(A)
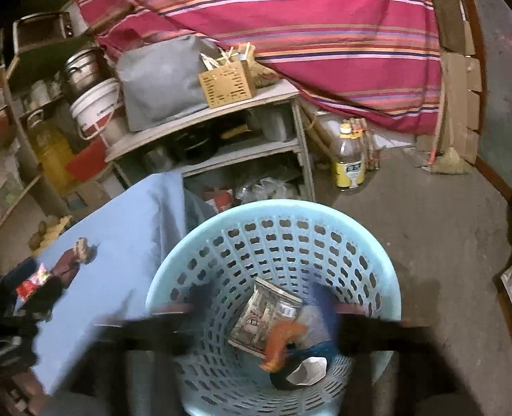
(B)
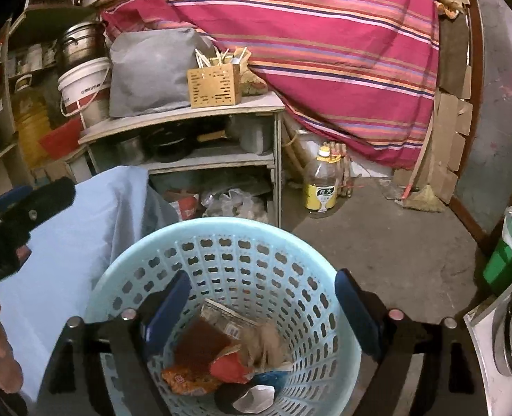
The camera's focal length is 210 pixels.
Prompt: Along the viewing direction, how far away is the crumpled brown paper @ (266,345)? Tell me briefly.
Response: Somewhere near 10.3 inches.

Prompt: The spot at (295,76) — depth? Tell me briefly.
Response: The depth is 31.4 inches.

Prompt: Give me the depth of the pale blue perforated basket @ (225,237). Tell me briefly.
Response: Roughly 9.7 inches from the viewpoint.

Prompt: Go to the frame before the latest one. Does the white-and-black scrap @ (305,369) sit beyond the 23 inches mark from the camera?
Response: No.

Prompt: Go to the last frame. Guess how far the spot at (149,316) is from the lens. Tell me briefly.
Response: It's about 2.8 inches away.

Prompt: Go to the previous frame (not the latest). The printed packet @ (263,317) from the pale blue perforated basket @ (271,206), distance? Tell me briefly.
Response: About 6.9 inches.

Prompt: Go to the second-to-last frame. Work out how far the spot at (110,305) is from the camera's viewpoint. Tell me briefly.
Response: It's 8.8 inches away.

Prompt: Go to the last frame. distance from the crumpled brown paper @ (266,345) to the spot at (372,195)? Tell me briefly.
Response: The distance is about 44.9 inches.

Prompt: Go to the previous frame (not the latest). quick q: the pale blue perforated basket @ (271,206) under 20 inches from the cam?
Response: Yes.

